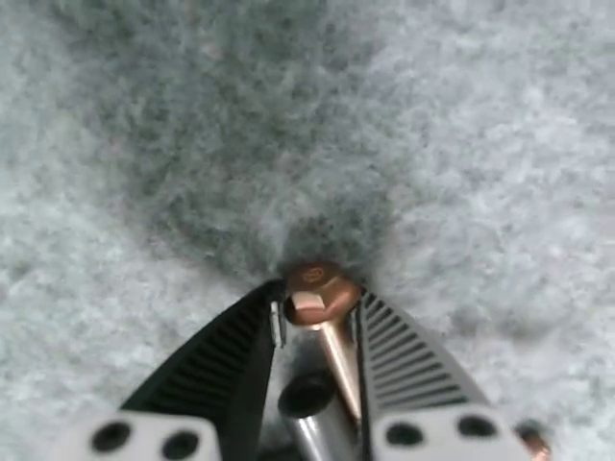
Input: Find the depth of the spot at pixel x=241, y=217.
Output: Approx. 10.9 cm
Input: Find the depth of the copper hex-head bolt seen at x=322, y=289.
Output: Approx. 10.5 cm
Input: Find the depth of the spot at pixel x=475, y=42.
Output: Approx. 9.9 cm
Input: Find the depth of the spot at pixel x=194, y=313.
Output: Approx. 11.7 cm
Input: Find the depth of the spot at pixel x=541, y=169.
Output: Approx. 11.1 cm
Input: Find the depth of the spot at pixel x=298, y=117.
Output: Approx. 10.2 cm
